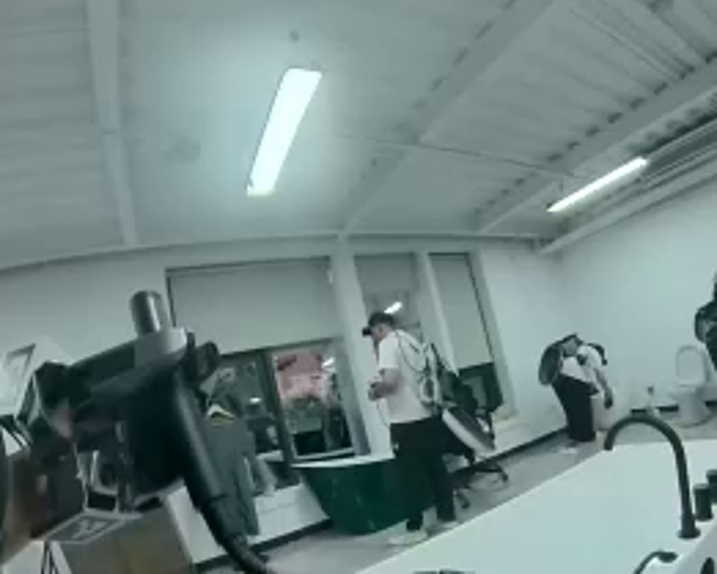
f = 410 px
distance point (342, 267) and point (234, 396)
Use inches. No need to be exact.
around 63 inches
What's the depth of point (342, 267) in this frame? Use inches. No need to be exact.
around 165 inches
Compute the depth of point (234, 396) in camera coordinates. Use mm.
around 3462 millimetres
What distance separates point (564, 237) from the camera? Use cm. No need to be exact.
around 477 centimetres
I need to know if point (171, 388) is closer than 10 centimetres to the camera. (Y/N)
N
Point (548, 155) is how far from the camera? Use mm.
around 3543 millimetres
